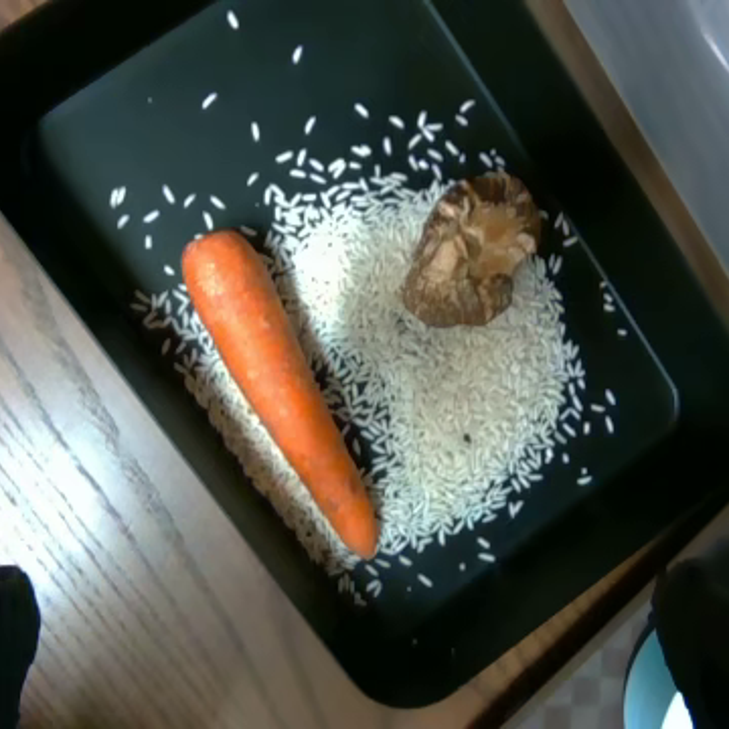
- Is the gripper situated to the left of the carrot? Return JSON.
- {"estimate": false}
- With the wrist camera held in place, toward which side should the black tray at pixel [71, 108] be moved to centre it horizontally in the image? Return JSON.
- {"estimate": "right"}
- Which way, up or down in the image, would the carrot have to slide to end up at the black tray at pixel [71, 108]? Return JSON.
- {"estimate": "up"}
